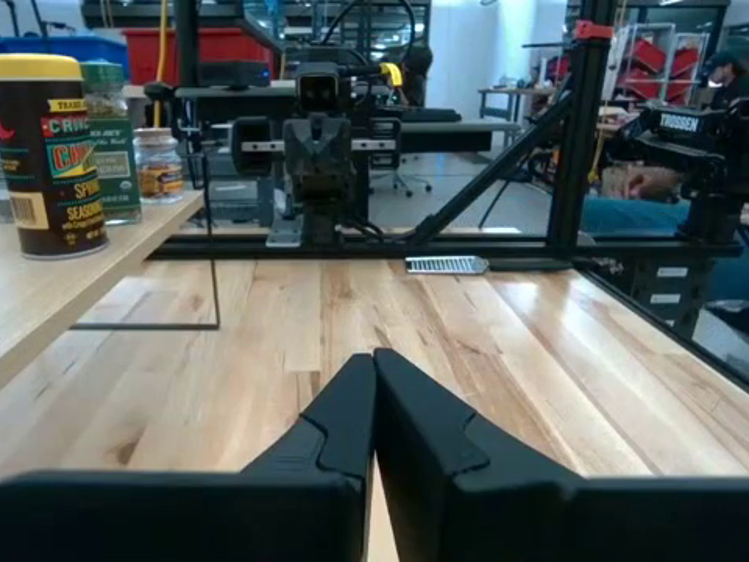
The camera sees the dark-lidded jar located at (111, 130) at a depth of 35.4 cm.
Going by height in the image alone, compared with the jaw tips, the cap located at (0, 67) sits higher.
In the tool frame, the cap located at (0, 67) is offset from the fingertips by 18.4 cm to the left, 7.3 cm up and 18.8 cm forward.
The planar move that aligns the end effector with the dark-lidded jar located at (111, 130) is 16.6 cm to the left and 3.7 cm up.
